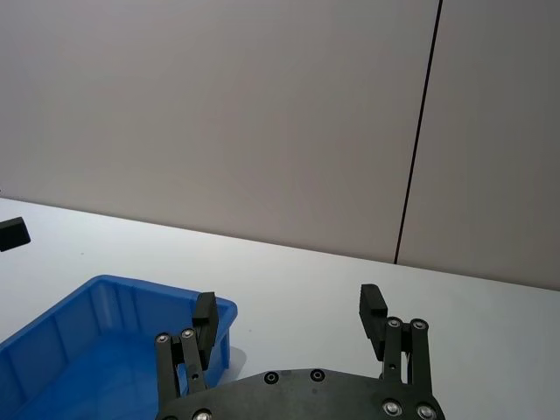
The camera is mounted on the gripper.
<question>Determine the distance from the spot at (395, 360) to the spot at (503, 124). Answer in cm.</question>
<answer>43.7 cm</answer>
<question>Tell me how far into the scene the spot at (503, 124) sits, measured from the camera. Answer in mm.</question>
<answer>443 mm, roughly.</answer>
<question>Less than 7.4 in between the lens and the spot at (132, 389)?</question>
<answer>Nope.</answer>
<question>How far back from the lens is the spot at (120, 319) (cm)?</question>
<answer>Roughly 40.0 cm from the viewpoint.</answer>
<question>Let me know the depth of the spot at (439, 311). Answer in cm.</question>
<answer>About 45.9 cm from the camera.</answer>
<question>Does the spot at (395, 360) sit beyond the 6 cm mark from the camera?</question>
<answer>Yep.</answer>
